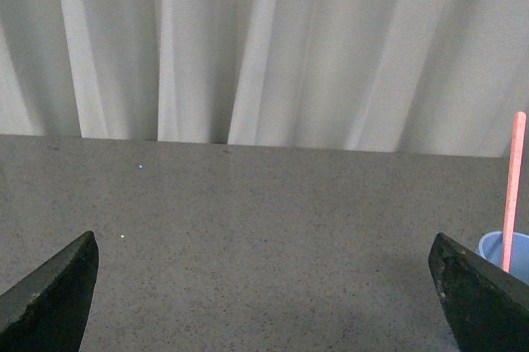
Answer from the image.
I'd like to know the vertical offset, gripper frame, from my fingers' line to the cup. Answer in centimeters. -> 18.4 centimetres down
how far is the cup in front of gripper along the direction its pointing
Answer in centimeters. -> roughly 18.3 centimetres
How far are the pincers' tips from the pink chopstick? Answer in centimeters. -> roughly 30.8 centimetres
If I wanted my jaws lined up with the cup, how far would I slide sideways? Answer in centimeters. -> 26.3 centimetres right
